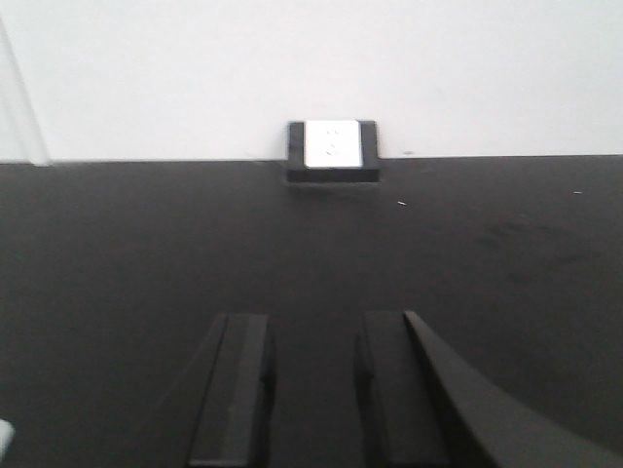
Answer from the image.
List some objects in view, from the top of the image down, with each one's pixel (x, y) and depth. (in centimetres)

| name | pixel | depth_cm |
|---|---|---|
| white object | [20, 136] | 82.4 |
| white object | [327, 143] | 76.6 |

